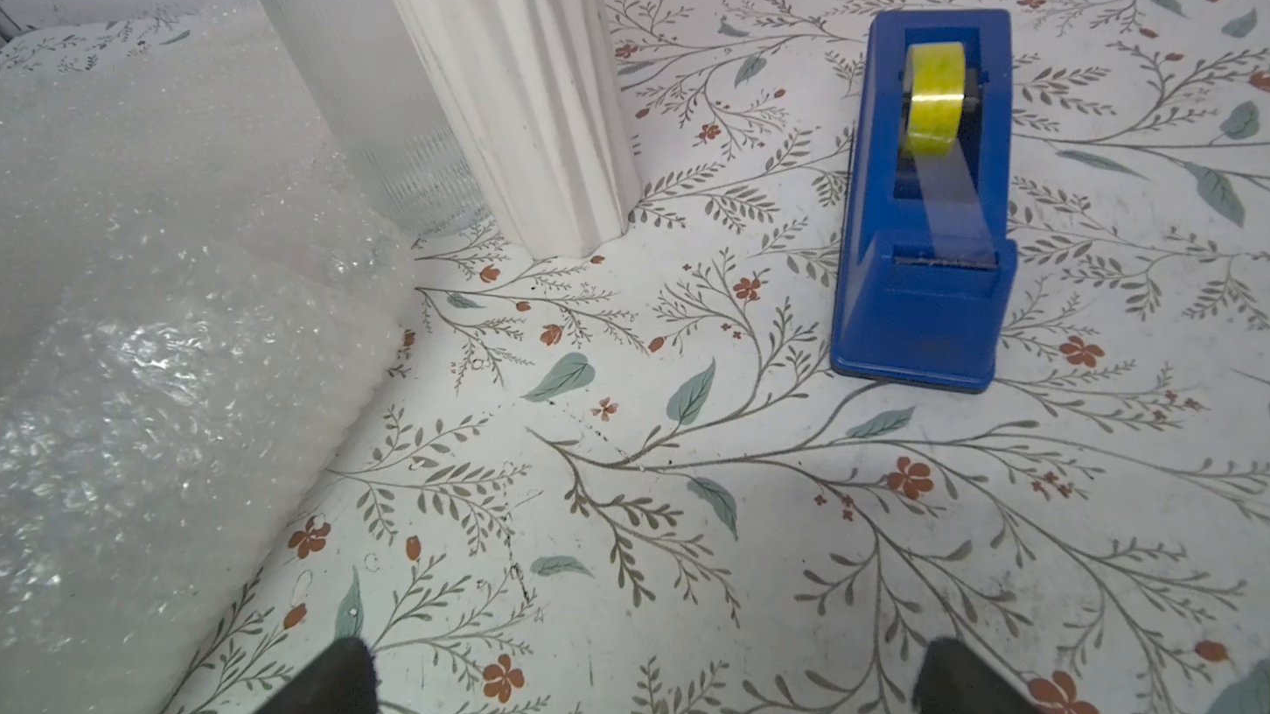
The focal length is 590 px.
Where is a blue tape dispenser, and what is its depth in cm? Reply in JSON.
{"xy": [927, 262], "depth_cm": 19.5}
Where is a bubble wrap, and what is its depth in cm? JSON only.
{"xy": [5, 641], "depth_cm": 18.0}
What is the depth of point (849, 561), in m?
0.210
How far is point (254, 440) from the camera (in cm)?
22.0
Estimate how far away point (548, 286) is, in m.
0.303
